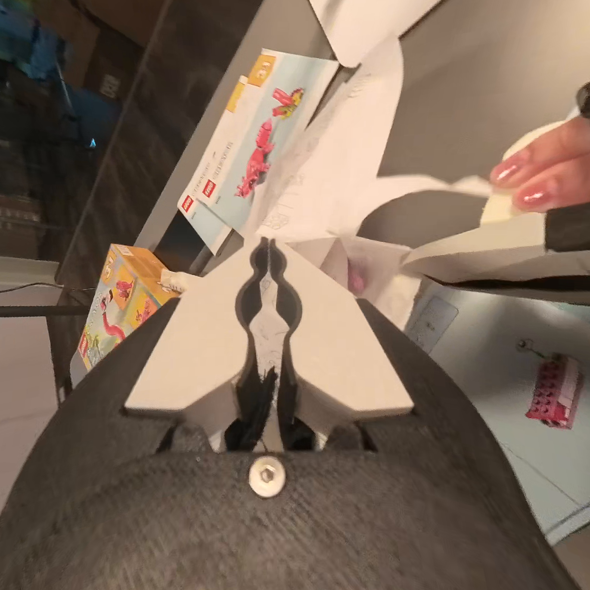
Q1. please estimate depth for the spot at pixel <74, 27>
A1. It's about 1.823 m away.

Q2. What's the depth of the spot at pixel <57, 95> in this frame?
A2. 2.946 m, roughly.

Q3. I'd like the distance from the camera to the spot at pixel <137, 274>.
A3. Around 0.370 m.

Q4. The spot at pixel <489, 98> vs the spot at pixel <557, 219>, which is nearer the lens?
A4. The spot at pixel <557, 219> is nearer the lens.

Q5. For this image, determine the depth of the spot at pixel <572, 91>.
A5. Roughly 0.186 m.

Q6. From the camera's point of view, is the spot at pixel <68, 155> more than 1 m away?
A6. yes

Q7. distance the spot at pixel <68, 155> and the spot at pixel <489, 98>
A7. Approximately 4.002 m.

